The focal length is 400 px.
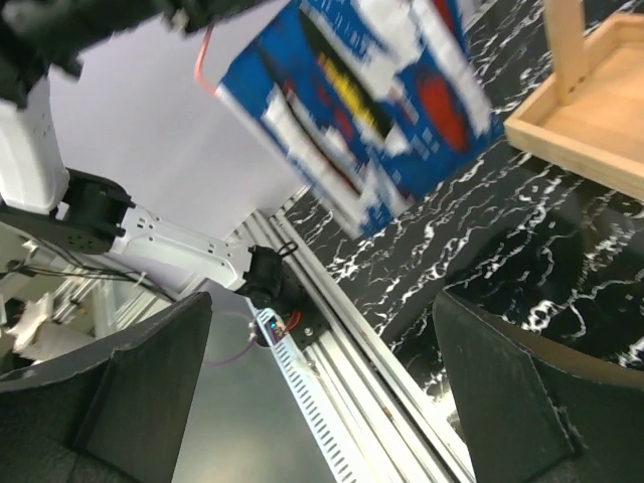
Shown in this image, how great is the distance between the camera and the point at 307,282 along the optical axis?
0.754 metres

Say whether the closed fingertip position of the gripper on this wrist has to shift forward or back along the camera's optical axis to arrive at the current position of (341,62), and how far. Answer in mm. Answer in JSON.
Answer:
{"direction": "forward", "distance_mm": 193}

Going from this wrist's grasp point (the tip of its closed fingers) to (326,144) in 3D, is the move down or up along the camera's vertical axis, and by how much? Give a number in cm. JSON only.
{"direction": "up", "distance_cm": 11.8}

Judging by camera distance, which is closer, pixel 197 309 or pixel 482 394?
pixel 482 394

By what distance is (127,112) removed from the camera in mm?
721

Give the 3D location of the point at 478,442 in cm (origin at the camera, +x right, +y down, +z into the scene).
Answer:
(4.2, 5.4, 10.7)

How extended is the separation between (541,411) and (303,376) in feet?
2.008

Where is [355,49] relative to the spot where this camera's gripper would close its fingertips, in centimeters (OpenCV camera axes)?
(2.7, -18.9, 18.9)

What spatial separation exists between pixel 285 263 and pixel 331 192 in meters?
0.422

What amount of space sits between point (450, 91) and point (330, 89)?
0.117m

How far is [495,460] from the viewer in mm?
96

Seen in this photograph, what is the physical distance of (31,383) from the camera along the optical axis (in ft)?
0.211

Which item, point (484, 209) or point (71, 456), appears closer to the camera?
point (71, 456)

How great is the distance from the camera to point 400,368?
1.864ft

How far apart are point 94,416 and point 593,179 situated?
64.0 cm

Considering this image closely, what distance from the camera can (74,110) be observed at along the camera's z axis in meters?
0.682

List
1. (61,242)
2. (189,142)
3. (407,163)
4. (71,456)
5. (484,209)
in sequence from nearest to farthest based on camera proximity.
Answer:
(71,456), (407,163), (61,242), (484,209), (189,142)

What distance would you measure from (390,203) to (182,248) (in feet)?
1.014

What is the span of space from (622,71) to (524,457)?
726 millimetres

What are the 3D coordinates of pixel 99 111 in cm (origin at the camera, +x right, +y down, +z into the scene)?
(-40.7, -24.2, 69.9)

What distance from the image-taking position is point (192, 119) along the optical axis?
0.781m

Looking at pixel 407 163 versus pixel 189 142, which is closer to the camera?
pixel 407 163

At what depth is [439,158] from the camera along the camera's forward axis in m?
0.422

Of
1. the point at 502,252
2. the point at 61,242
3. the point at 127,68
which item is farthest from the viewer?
the point at 127,68

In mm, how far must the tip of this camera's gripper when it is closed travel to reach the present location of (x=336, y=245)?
610

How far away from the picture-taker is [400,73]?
0.357 m

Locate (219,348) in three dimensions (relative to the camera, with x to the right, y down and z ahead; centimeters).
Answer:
(-21.4, 20.8, 79.4)
